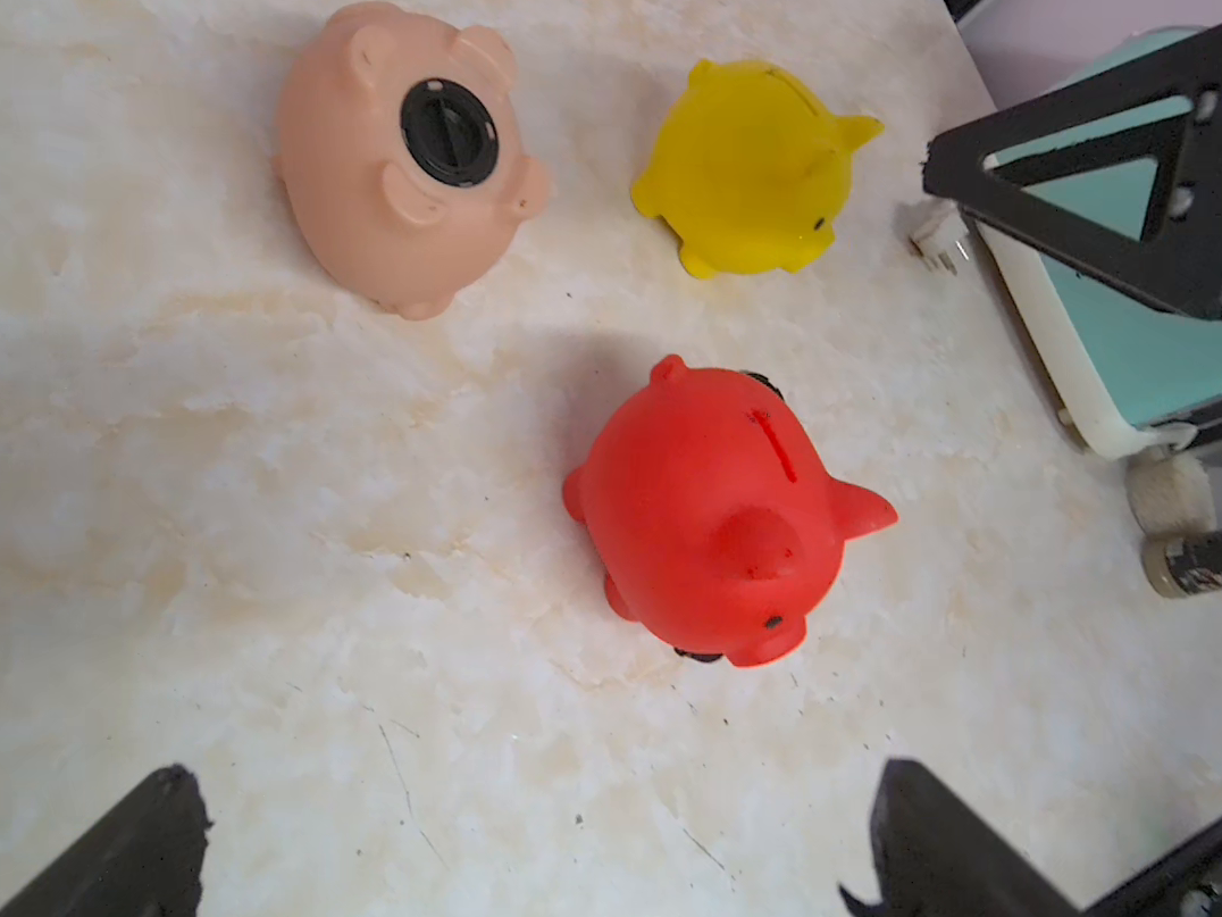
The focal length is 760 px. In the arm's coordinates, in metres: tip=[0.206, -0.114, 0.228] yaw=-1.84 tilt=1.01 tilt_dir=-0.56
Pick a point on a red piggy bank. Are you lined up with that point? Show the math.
Red piggy bank: pixel (706, 500)
Spot straight below the gripper: (275, 807)
Error right in the image ≈ 0.136 m
Error up in the image ≈ 0.099 m
Image right, in the arm's axes = (cos(yaw), sin(yaw)) = (cos(-1.84), sin(-1.84)) = (-0.266, -0.964)
Image up, in the arm's axes = (-sin(yaw), cos(yaw)) = (0.964, -0.266)
Move = error right · image right + error up · image up = 0.136 · (-0.266, -0.964) + 0.099 · (0.964, -0.266) = (0.059, -0.157) m
New position = tip + move = (0.206, -0.114) + (0.059, -0.157) = (0.265, -0.271) m
Length of the move = √(0.059² + (-0.157)²) = 0.168 m
Lined up (within 0.02 m)? 0.168 ≥ 0.02, so no
